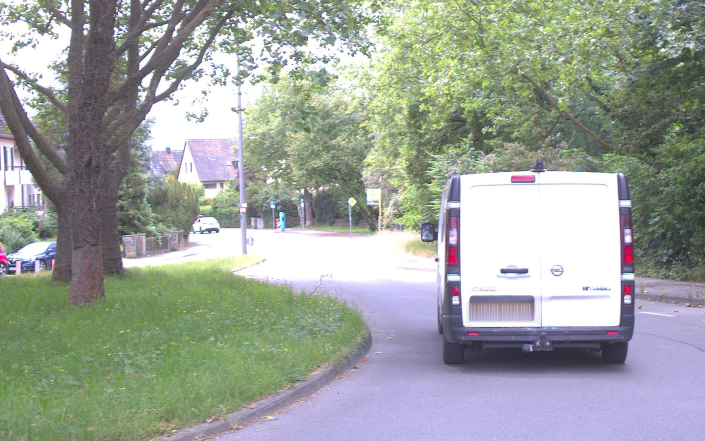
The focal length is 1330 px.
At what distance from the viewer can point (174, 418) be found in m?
9.05

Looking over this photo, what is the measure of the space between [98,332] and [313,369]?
3.63 meters

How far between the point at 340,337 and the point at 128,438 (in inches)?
215

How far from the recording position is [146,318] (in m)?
15.8

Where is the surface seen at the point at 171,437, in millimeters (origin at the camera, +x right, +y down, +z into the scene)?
(-1200, 1431, 8814)

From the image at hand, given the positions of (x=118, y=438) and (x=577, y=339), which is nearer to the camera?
(x=118, y=438)

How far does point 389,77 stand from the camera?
4975 cm

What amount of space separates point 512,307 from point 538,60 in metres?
23.5

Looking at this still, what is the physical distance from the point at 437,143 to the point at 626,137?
13312mm

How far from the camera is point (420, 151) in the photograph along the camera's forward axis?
49.1m

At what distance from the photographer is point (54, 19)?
117 ft

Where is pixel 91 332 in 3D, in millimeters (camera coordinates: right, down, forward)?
(-2858, 1222, 14499)

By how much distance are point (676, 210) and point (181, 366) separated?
22.0 m

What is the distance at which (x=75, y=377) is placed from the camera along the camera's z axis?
34.7 ft

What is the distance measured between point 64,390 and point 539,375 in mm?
4888

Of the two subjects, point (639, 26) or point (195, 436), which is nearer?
point (195, 436)

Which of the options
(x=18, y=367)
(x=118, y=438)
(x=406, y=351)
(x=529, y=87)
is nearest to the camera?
(x=118, y=438)

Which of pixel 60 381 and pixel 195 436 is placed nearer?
pixel 195 436

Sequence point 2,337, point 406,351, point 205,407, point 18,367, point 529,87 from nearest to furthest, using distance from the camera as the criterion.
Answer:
point 205,407 → point 18,367 → point 2,337 → point 406,351 → point 529,87

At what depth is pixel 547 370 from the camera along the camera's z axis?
12866 mm

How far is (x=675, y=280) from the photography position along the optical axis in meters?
28.4

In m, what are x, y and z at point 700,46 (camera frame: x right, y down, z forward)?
(5.83, -2.89, 22.22)

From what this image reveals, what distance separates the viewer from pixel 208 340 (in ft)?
40.9
